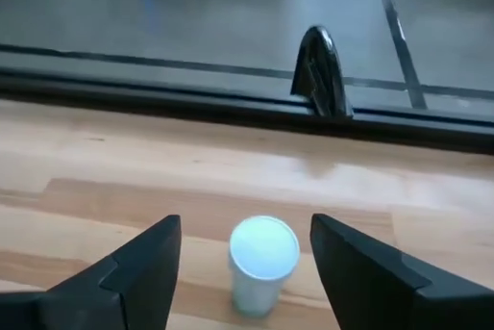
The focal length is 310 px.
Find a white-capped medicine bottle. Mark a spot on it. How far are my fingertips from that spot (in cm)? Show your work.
Where the fingertips would meet: pixel (250, 226), depth ≈ 10.9 cm
White-capped medicine bottle: pixel (262, 265), depth ≈ 11.0 cm
Forward = object depth − fingertip depth = 11.0 − 10.9 = 0.1 cm
Right of the fingertips ≈ 0.4 cm
Down from the fingertips ≈ 1.4 cm
Distance = √(forward² + right² + down²) = √(0.1² + 0.4² + 1.4²) = 1.5 cm
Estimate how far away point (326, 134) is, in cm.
23.1
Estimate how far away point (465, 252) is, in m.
0.17
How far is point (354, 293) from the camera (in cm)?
7.7
